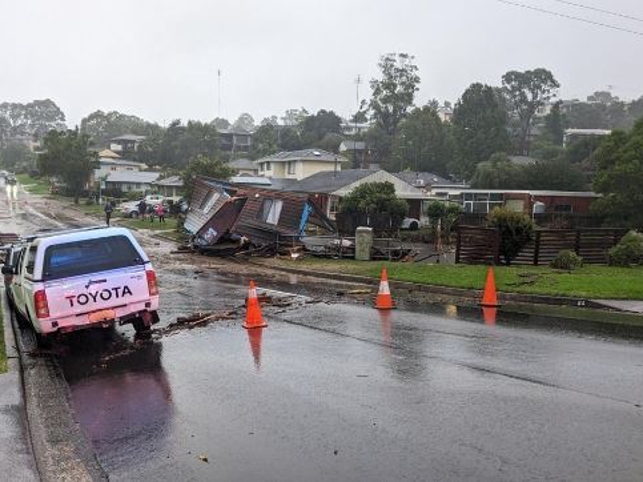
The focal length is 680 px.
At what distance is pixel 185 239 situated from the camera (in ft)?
114

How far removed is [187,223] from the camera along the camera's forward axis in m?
33.4

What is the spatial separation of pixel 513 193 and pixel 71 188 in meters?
52.8

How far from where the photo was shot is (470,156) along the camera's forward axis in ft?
247

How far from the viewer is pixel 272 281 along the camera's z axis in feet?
63.7

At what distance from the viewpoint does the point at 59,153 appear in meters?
71.9

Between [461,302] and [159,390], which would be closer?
[159,390]

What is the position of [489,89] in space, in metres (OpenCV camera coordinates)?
(18.69, -16.85, 75.90)

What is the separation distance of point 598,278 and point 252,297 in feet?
32.4

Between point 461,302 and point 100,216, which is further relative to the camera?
point 100,216

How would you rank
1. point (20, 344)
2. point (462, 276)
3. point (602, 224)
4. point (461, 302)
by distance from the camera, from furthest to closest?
point (602, 224), point (462, 276), point (461, 302), point (20, 344)

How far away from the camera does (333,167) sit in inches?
2962

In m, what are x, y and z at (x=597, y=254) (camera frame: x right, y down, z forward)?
(9.20, 0.47, 22.82)

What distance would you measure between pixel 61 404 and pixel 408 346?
4.89 m

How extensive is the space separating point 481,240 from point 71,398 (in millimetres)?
16127

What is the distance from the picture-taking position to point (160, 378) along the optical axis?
27.1 feet

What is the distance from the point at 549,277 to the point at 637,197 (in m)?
18.3

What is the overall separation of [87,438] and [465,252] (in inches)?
679

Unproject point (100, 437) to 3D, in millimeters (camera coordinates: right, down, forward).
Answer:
(-2049, 1821, 6227)

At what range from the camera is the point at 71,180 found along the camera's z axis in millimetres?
74672

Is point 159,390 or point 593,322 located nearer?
point 159,390

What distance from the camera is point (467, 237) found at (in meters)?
21.9

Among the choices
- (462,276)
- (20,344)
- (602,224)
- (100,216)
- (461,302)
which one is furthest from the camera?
(100,216)
